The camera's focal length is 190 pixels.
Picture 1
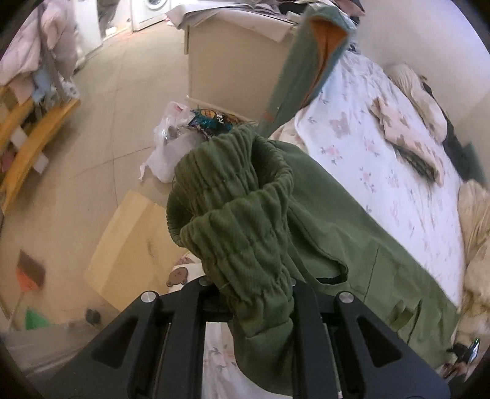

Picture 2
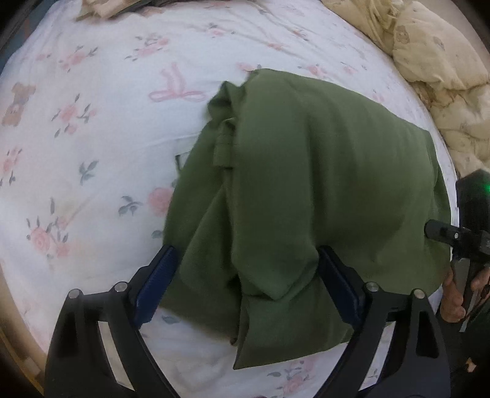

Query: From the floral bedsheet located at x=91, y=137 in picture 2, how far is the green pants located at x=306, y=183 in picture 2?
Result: 0.16 metres
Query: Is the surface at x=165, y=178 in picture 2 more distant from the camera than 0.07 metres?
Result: yep
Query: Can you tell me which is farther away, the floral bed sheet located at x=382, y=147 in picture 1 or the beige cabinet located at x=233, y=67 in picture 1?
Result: the beige cabinet
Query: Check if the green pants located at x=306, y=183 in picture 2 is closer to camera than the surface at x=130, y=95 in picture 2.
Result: yep
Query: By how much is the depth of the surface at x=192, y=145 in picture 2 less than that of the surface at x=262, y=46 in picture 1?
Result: 0.28 metres
